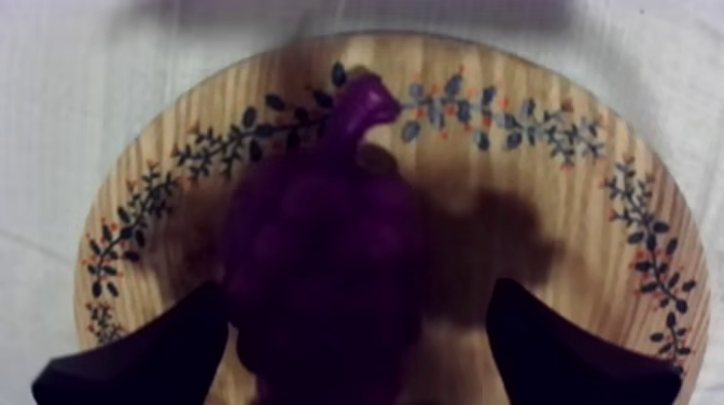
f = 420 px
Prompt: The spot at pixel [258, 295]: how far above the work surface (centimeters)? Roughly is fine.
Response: About 5 centimeters

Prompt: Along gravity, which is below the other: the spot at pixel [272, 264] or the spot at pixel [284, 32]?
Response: The spot at pixel [284, 32]

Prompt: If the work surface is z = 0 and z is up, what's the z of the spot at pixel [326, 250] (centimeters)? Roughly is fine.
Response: About 5 centimeters

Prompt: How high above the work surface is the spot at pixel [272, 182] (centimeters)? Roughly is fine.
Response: About 4 centimeters

